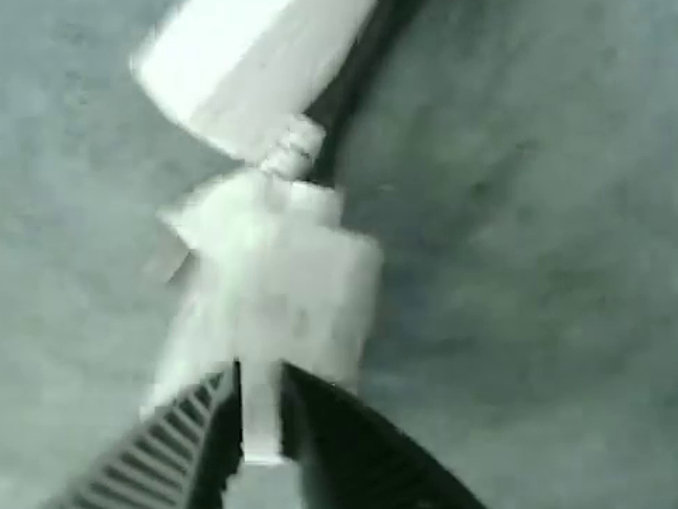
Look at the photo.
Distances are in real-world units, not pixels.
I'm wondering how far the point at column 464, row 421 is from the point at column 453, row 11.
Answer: 89 mm
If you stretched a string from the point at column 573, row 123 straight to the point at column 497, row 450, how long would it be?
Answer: 72 mm
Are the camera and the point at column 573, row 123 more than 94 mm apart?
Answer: Yes
